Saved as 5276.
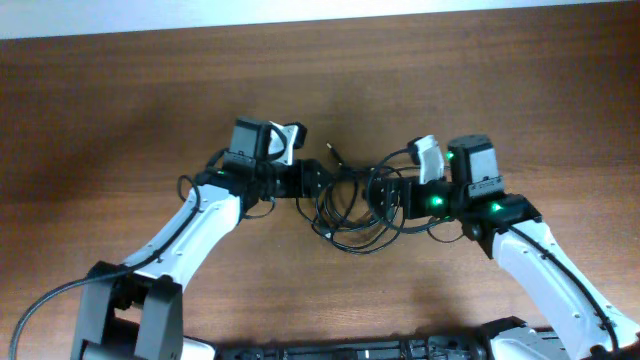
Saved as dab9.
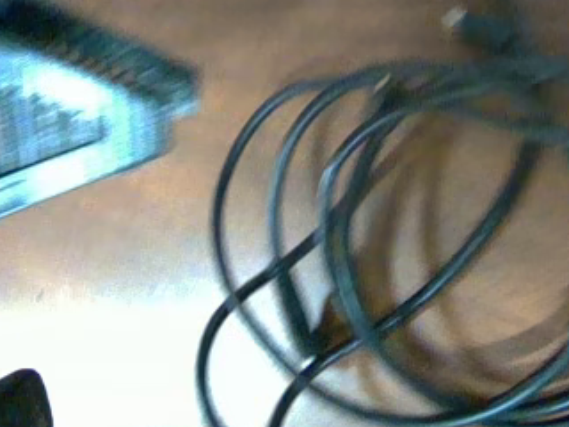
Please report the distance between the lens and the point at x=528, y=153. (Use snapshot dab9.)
20.2 cm
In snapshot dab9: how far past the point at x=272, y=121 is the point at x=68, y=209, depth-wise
13.8 cm
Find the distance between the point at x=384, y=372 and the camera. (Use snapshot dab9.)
23.6 cm
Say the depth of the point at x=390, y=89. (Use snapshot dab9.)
24.7 cm
